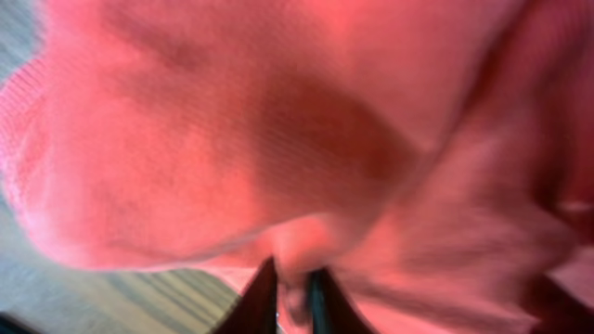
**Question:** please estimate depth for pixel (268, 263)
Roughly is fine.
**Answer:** 9 centimeters.

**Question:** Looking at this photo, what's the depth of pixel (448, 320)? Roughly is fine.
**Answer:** 9 centimeters.

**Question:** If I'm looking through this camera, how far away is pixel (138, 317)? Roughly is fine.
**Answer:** 15 centimeters.

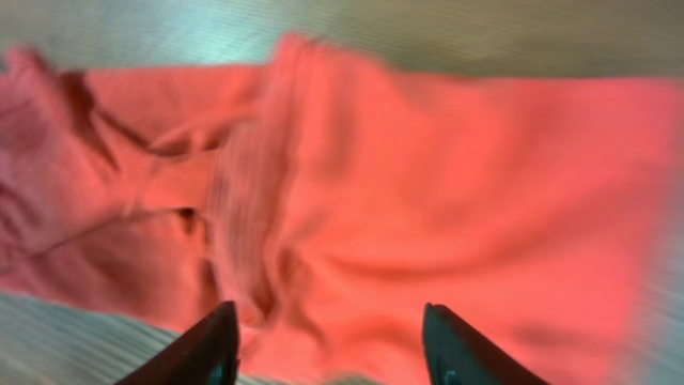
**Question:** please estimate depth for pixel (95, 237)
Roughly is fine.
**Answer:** 23 centimeters.

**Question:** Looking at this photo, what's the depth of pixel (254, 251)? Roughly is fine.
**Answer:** 20 centimeters.

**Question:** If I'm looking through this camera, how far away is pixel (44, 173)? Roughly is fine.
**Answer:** 23 centimeters.

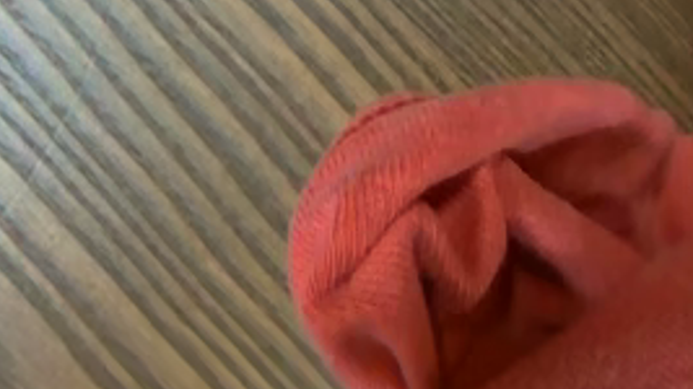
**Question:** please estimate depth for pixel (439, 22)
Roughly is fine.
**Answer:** 18 centimeters.

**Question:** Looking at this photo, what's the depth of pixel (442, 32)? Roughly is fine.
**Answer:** 18 centimeters.

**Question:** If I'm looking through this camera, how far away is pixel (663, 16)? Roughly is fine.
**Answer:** 18 centimeters.

